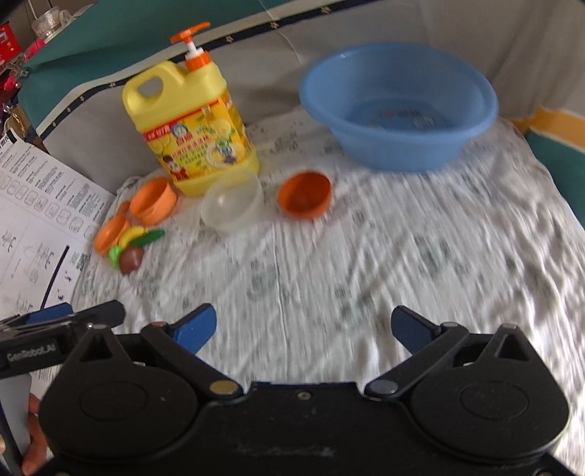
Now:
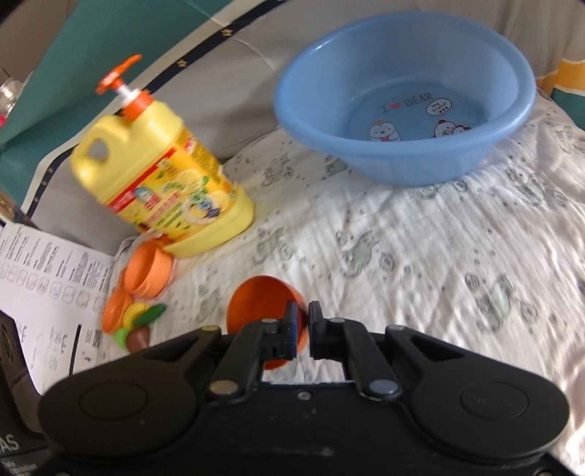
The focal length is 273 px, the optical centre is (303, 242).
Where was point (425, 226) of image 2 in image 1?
[391, 198]
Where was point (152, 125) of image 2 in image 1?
[207, 78]
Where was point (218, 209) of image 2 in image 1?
[234, 158]
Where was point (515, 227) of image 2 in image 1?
[460, 211]
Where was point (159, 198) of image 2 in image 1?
[191, 136]
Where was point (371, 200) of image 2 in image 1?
[354, 174]
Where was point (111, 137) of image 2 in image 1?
[169, 77]
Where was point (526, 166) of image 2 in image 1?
[479, 174]
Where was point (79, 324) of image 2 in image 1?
[68, 245]
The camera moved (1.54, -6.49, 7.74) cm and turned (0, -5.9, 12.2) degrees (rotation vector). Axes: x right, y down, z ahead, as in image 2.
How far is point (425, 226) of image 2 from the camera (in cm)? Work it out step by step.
In image 1: (391, 198)
Lens distortion: too large to triangulate
Estimated depth ≈ 23.2 cm
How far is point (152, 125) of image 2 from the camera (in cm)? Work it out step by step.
In image 1: (207, 78)
Lens distortion: too large to triangulate
Estimated depth ≈ 21.9 cm
